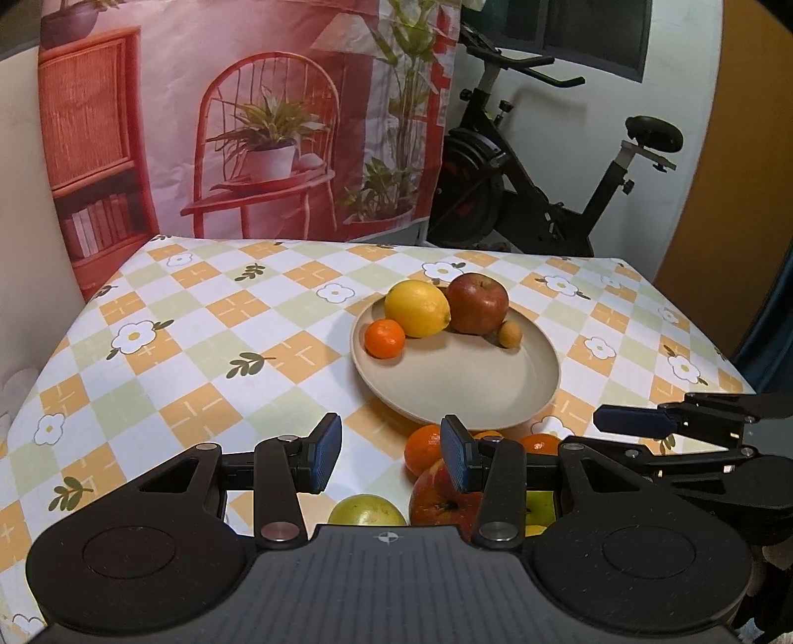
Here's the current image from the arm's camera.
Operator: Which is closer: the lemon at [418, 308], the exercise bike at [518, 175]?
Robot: the lemon
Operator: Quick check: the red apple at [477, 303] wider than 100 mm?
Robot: no
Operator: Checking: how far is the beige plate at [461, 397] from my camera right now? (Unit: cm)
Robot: 31.3 cm
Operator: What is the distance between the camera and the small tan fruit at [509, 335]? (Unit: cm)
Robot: 35.8 cm
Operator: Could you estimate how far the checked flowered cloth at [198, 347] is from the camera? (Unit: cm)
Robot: 33.3 cm
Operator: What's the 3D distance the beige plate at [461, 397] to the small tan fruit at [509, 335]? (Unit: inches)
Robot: 3.6 in
